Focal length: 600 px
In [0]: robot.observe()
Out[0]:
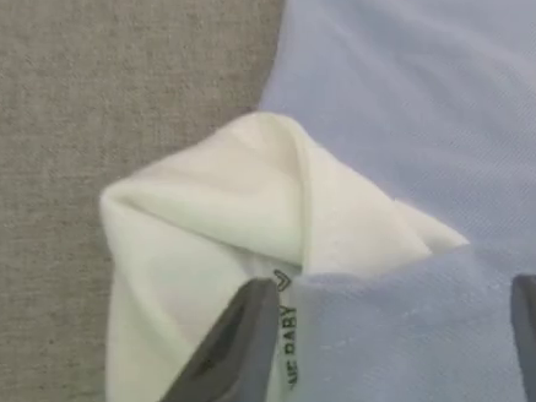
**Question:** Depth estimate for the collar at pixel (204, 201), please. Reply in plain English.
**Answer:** That's 13.4 centimetres.

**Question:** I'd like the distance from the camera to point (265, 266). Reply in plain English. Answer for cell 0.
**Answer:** Its depth is about 13.5 centimetres.

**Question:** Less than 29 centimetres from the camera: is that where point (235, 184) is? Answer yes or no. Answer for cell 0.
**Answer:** Yes

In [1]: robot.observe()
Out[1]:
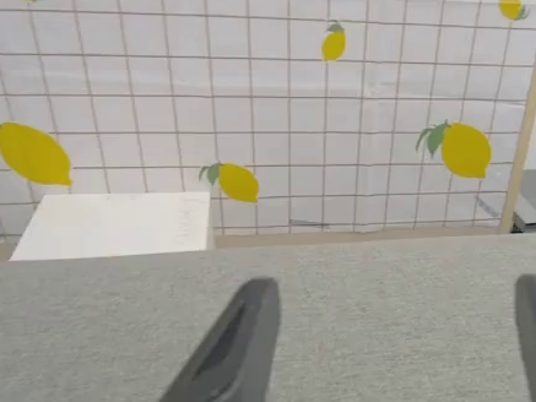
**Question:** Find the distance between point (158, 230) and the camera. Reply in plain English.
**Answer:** Estimated at 80.6 centimetres.

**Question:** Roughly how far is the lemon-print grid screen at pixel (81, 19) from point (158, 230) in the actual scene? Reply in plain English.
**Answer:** About 26.8 centimetres, straight-line.

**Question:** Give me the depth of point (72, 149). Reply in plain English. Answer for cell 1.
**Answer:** It's about 85.5 centimetres away.

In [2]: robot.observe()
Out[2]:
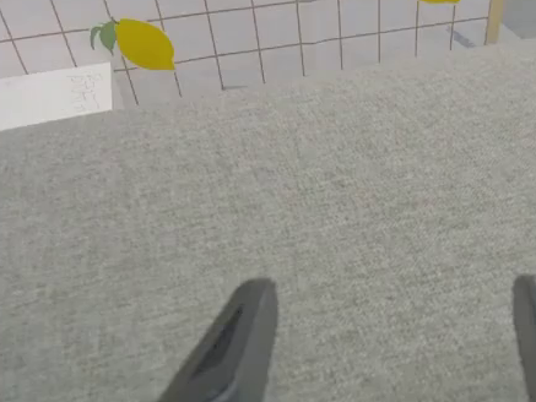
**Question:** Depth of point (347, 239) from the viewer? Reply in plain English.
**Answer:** Its depth is about 14.7 centimetres.

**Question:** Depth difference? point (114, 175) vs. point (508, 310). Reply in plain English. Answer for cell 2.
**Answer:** About 6.6 centimetres.

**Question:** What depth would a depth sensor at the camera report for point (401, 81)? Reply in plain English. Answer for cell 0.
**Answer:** About 18.0 centimetres from the camera.

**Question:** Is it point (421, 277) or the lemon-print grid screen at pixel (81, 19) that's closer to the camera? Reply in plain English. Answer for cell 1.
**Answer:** That would be point (421, 277).

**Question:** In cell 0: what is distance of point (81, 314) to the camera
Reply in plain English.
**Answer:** Depth: 15.2 centimetres.

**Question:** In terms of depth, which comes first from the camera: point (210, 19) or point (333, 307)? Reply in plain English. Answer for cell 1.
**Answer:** Point (333, 307) is closer to the camera.

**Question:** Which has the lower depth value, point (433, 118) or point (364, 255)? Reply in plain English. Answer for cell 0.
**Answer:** point (364, 255)

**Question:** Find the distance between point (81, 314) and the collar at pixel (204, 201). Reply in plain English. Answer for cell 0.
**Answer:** The distance is about 4.5 centimetres.

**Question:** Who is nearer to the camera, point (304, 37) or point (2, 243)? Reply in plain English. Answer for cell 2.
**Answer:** Point (2, 243) is nearer.

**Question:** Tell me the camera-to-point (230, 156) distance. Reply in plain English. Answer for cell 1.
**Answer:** I'd estimate 86.9 centimetres.

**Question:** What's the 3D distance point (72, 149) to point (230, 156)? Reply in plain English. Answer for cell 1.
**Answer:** Somewhere around 20.4 centimetres.

